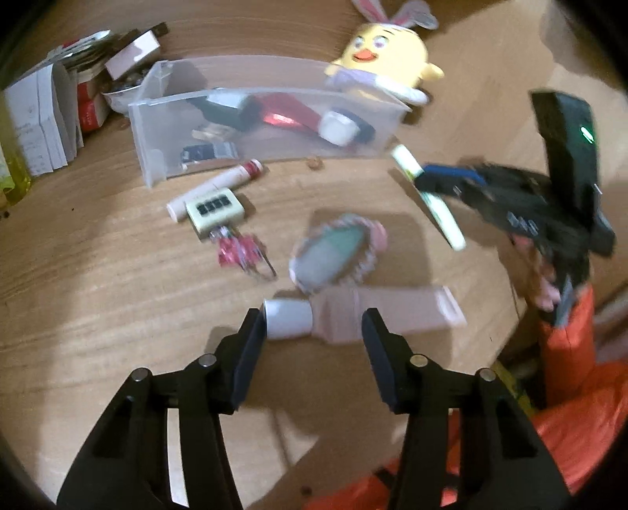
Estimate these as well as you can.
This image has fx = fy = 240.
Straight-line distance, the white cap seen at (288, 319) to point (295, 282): 1.2 in.
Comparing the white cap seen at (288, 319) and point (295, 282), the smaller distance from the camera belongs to the white cap seen at (288, 319).
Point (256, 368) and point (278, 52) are 17.9 in apart.
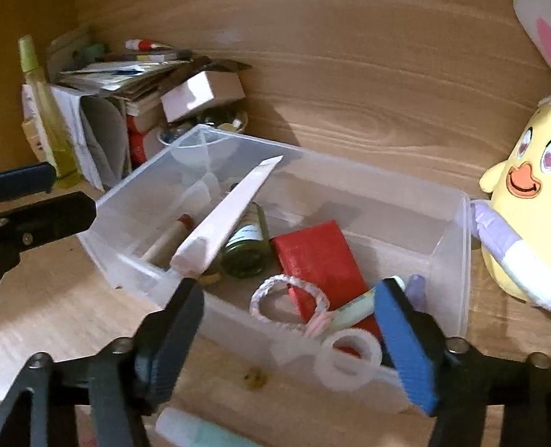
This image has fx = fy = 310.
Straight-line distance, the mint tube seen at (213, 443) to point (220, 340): 2.9 in.
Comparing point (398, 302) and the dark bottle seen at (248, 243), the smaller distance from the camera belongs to point (398, 302).
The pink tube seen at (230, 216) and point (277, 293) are 2.8 in apart.
